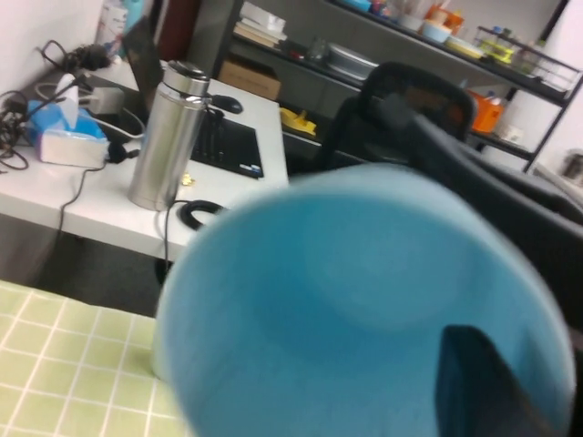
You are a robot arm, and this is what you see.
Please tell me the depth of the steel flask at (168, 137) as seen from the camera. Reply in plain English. The steel flask at (168, 137) has a depth from the camera of 0.77m.
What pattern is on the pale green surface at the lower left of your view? A grid of light lines
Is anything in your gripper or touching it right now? A light blue, rounded object, possibly a cup, is right in front of the camera and seems to be held by the gripper.
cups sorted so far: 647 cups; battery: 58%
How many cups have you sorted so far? 647 cups
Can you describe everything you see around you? A big, blurry light blue object fills much of the foreground. Behind it is a white desk with a metal flask, a tissue box, tangled cables and other clutter, next to a black chair. Dark shelves holding various items run along the back, and a pale green gridded surface is at the lower left.
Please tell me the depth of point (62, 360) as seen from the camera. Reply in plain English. The distance from the camera to point (62, 360) is 0.51m.
